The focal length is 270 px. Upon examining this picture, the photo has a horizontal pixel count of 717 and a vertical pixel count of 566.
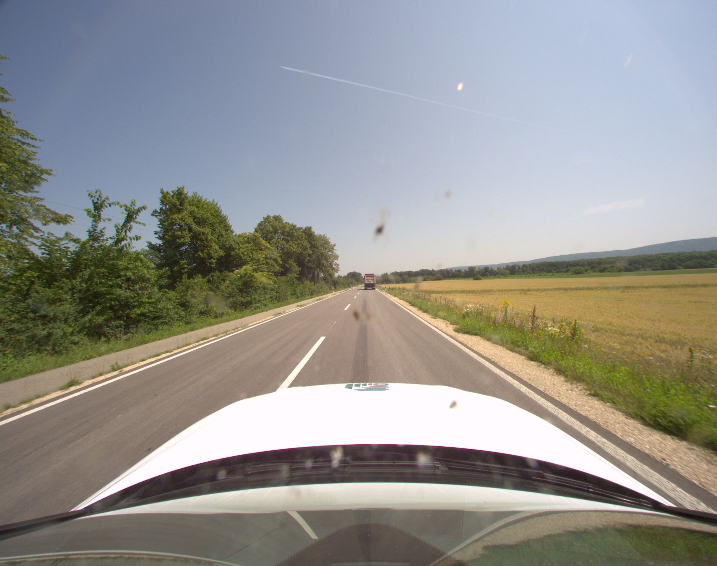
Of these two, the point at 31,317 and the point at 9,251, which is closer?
the point at 9,251

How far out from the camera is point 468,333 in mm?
8186

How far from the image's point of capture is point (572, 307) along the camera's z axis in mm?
15660

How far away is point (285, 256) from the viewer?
4055 cm

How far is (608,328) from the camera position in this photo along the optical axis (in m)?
9.38

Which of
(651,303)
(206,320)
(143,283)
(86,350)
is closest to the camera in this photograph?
(86,350)

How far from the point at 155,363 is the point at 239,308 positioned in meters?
14.8

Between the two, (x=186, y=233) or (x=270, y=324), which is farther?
(x=186, y=233)

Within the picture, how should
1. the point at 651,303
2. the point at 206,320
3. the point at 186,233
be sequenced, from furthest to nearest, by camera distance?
the point at 186,233 > the point at 651,303 > the point at 206,320

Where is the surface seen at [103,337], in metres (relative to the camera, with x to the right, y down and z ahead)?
(-10.22, 2.16, 10.56)

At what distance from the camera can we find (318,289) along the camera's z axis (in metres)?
51.3

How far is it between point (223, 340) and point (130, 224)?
17.2ft

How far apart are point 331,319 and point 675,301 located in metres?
21.9

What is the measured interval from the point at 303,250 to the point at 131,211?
33628 mm

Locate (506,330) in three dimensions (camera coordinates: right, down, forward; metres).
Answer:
(4.02, 1.35, 7.52)

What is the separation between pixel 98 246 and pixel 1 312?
11.2ft

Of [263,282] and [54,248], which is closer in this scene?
[54,248]

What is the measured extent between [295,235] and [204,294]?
26519 millimetres

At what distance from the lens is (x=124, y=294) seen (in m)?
10.2

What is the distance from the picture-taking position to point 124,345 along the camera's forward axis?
9.13m

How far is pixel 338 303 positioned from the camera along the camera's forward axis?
815 inches

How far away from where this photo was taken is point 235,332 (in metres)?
9.73

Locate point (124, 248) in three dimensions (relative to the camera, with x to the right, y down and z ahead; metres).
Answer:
(-8.78, -1.21, 9.87)
